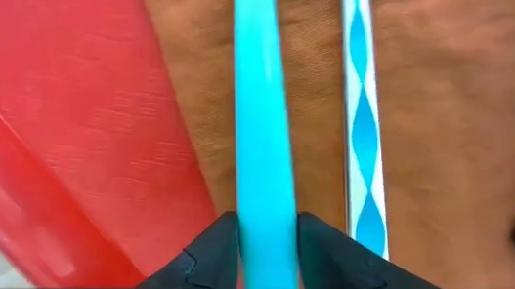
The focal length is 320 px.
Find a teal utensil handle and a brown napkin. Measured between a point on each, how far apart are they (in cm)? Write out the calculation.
Teal utensil handle: at (265, 184), depth ≈ 9.9 cm
Brown napkin: at (453, 38), depth ≈ 10.0 cm
Offset in the image plane ≈ 7.7 cm
Depth offset = 10.0 - 9.9 = 0.1 cm
Total distance = sqrt(offset in the image plane^2 + depth offset^2) = sqrt(7.7^2 + 0.1^2) = 7.7 cm
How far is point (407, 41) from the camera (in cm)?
10.0
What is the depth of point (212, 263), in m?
0.069
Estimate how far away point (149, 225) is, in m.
0.119
